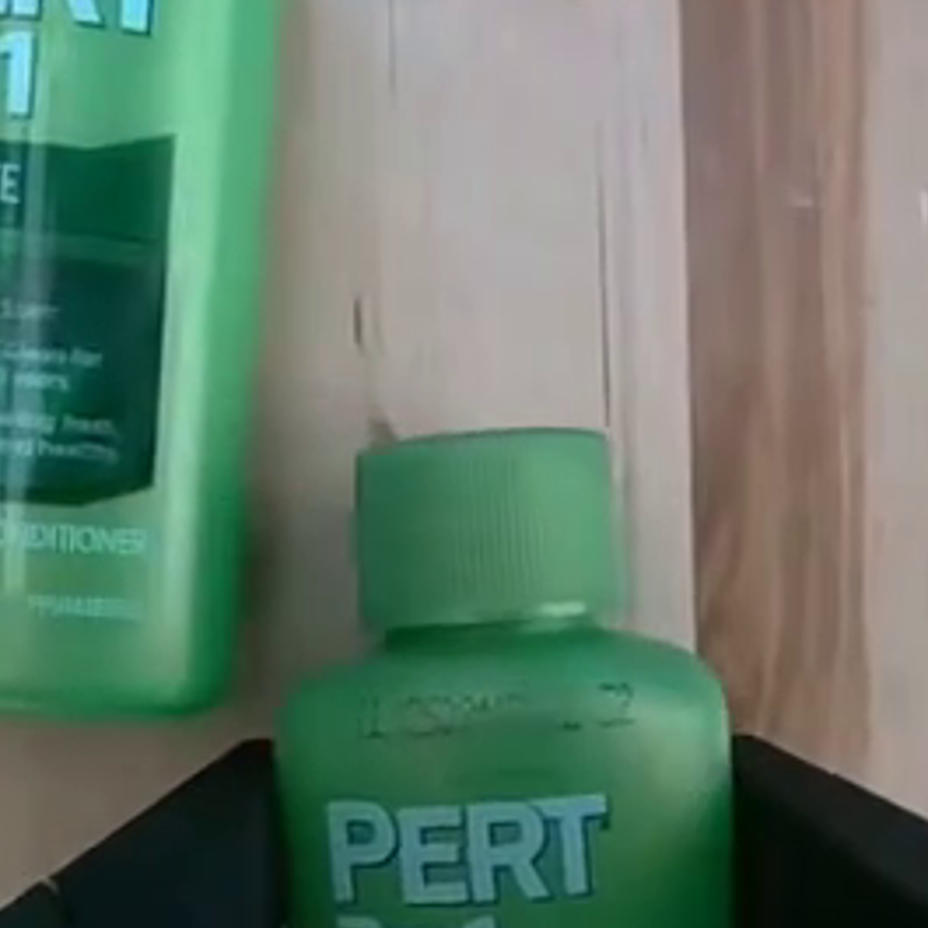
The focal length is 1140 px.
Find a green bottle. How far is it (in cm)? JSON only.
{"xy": [499, 758], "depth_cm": 8.3}
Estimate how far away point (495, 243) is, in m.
0.11
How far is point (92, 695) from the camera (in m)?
0.09
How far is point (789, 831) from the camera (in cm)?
8.7
